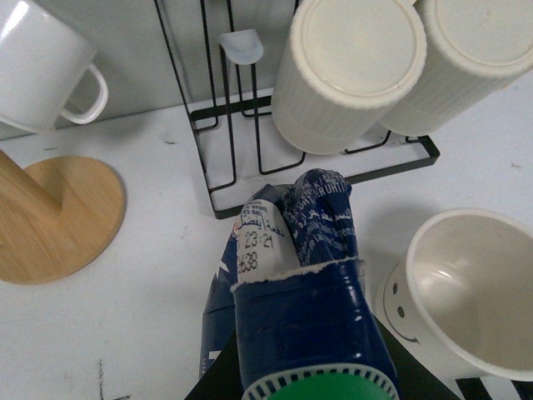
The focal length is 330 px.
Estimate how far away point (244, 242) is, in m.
0.065
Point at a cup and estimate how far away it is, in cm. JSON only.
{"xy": [45, 57], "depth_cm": 19.0}
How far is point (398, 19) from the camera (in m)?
0.175
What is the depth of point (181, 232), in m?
0.291
